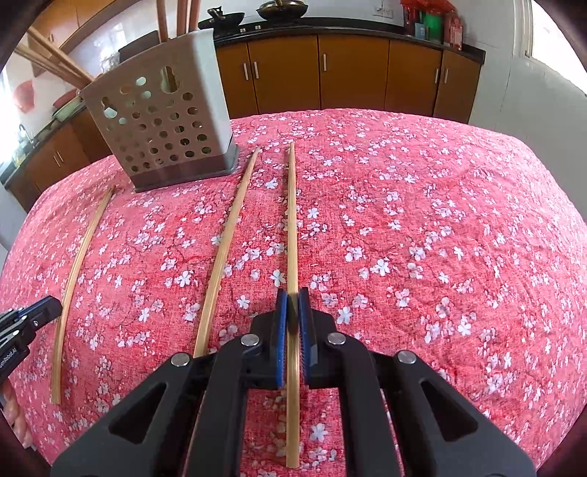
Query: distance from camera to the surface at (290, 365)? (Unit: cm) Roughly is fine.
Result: 10
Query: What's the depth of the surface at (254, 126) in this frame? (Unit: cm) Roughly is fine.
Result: 27
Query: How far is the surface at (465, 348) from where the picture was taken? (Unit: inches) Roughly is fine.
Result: 4
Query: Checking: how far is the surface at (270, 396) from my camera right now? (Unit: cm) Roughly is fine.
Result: 10
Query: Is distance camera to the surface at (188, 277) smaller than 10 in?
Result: yes
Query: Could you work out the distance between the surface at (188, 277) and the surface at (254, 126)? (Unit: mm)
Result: 220
